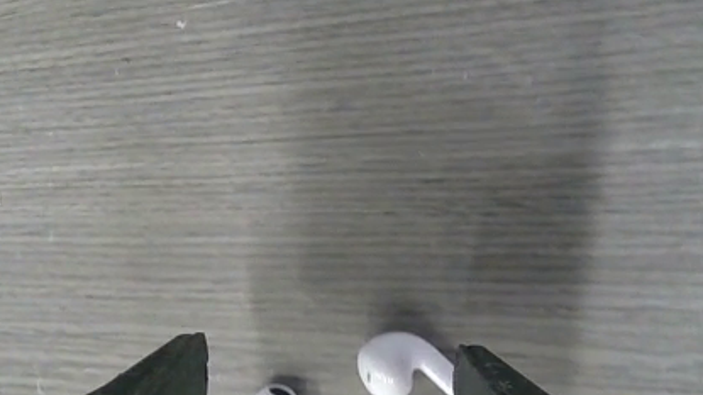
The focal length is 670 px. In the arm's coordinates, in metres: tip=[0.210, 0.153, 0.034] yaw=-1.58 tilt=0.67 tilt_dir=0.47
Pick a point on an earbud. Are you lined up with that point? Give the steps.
Earbud: pixel (388, 361)
Going straight down, the gripper lands at: (357, 331)
Error right in the image ≈ 0.010 m
Error up in the image ≈ -0.004 m
Image right, in the arm's axes = (cos(yaw), sin(yaw)) = (cos(-1.58), sin(-1.58)) = (-0.009, -1.000)
Image up, in the arm's axes = (-sin(yaw), cos(yaw)) = (1.000, -0.009)
Move = error right × image right + error up × image up = 0.010 × (-0.009, -1.000) + (-0.004) × (1.000, -0.009) = (-0.004, -0.010) m
New position = tip + move = (0.210, 0.153) + (-0.004, -0.010) = (0.206, 0.143) m
Distance to move = √((-0.004)² + (-0.010)²) = 0.011 m
Lined up (within 0.02 m)? 0.011 < 0.02, so yes
